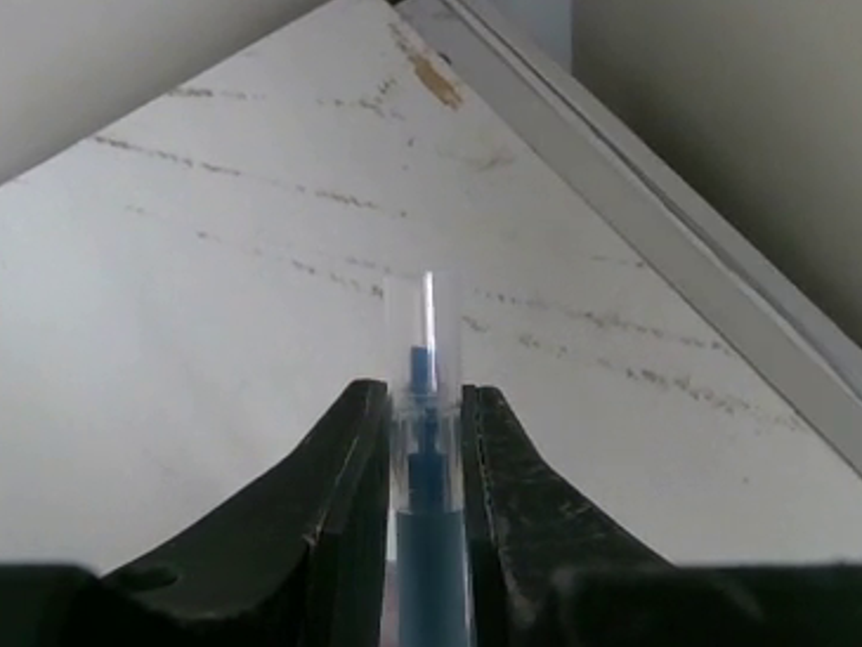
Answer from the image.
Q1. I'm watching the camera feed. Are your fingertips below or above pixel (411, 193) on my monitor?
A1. below

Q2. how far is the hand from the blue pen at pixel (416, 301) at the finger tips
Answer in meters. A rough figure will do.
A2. 0.17m

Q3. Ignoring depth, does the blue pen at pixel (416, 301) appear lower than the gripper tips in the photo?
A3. no

